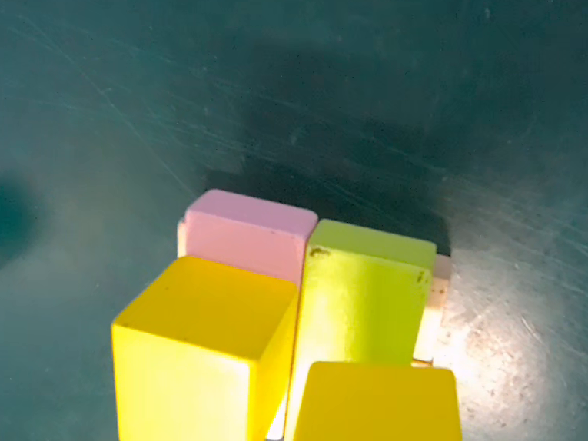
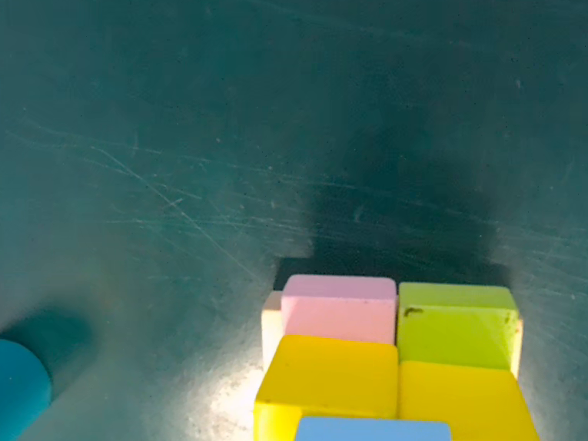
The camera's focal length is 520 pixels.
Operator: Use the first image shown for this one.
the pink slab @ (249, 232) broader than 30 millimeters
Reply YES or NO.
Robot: NO
